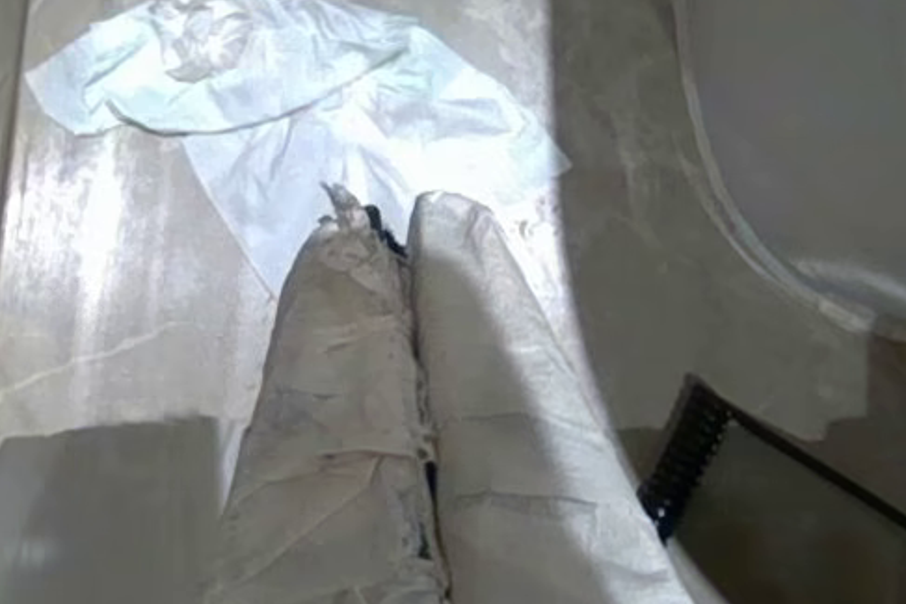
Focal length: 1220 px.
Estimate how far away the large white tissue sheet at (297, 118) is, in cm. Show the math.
True span ≈ 13.4 cm
Opposite edges: (222, 215), (380, 13)
Span in pixels = √((380 - 222)² + (215 - 13)²) = 256 px
Depth = focal length × true span / span in pixels = 1220 × 13.4 / 256 = 63.9 cm
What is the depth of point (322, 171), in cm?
63.1
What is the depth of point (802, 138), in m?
0.565
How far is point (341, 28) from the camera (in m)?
0.631
